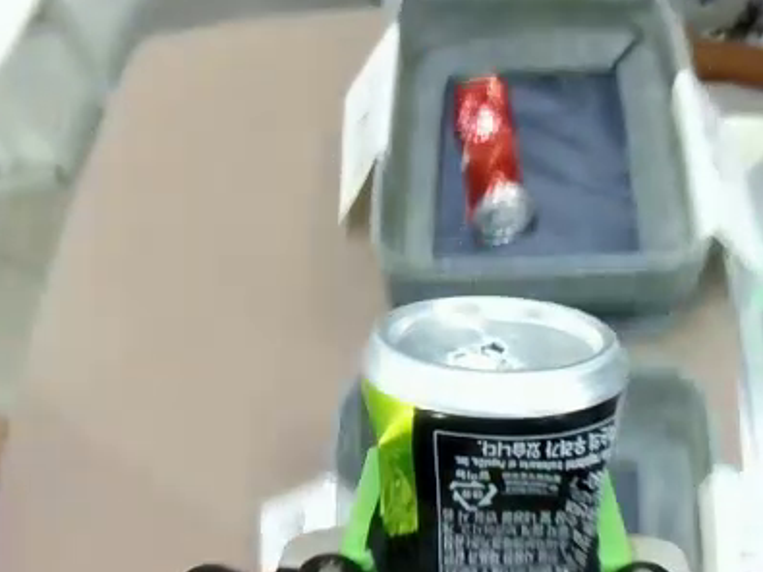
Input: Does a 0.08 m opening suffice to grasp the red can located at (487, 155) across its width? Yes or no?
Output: yes
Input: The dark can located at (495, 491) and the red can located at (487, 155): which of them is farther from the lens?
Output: the red can
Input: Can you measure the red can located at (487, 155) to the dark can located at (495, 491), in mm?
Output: around 443 mm
